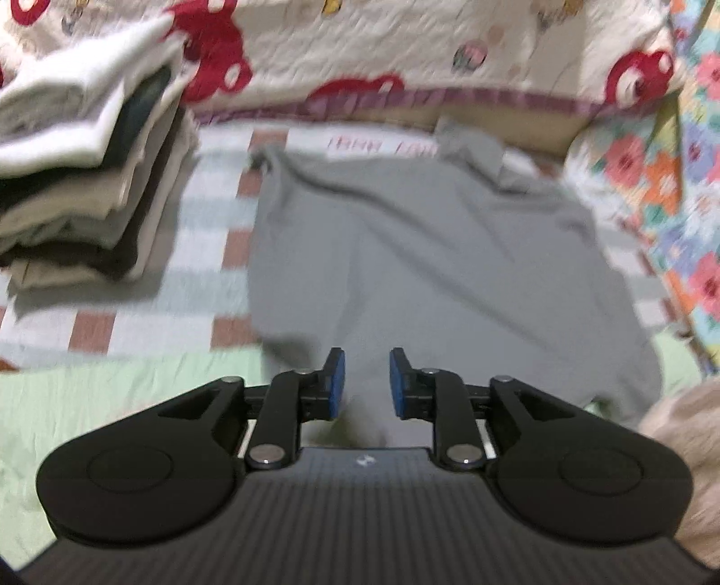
Operator: How far off is the surface at (x=186, y=235) from whoever took this picture? A rough figure will do.
Robot: 16 inches.
Operator: Need depth of the surface at (x=352, y=134) from the camera. A rough figure will do.
Robot: 24 inches.
Operator: I'm checking: the surface at (x=613, y=449) further than 0.8 inches from the camera?
Robot: Yes.
